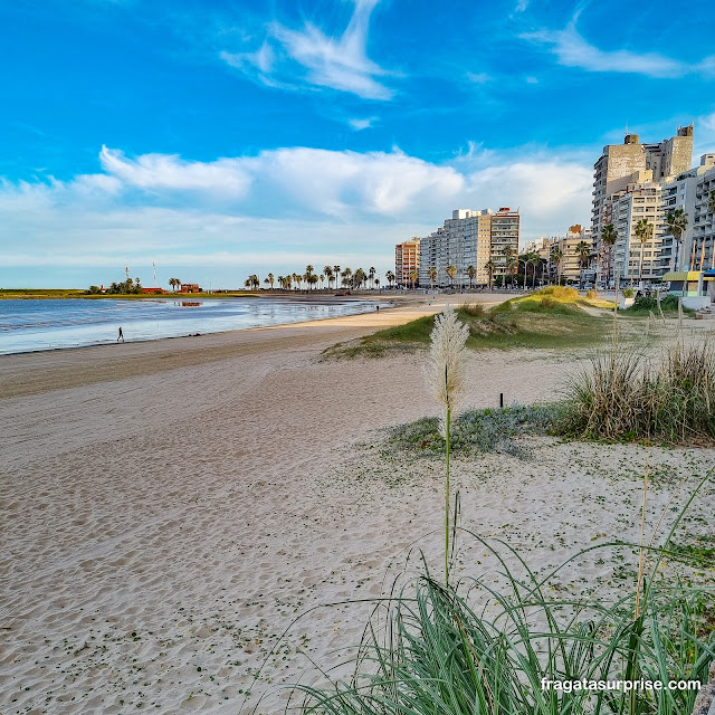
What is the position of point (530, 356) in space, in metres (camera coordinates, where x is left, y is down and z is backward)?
(-7.28, -0.02, -19.88)

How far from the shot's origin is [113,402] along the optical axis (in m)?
14.2

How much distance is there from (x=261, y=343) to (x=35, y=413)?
1661 cm

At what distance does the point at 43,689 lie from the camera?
370cm

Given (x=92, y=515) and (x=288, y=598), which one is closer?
(x=288, y=598)

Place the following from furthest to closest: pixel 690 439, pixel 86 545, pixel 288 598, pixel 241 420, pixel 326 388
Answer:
pixel 326 388 → pixel 241 420 → pixel 690 439 → pixel 86 545 → pixel 288 598

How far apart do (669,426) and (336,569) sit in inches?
249

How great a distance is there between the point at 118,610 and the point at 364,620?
8.06 feet

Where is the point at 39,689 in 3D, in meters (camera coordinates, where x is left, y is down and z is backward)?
(2.50, 2.61, -3.70)

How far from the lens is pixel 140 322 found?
168 feet

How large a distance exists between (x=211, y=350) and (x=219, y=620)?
23.2m

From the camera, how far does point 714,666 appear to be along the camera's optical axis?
7.67 feet

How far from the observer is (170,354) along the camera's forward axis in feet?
81.2

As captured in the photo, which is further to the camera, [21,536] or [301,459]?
[301,459]

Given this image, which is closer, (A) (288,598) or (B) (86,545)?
(A) (288,598)

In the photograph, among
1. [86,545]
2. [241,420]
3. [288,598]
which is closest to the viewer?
[288,598]

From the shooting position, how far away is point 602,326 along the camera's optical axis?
29.9m

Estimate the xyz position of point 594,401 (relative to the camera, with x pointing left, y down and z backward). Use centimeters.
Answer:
(-428, 80, -849)

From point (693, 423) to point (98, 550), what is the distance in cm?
917

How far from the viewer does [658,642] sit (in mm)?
1654

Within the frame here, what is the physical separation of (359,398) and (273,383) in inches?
158

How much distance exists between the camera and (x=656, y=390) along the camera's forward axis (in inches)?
320

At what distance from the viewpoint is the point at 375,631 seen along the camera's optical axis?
3.84 metres
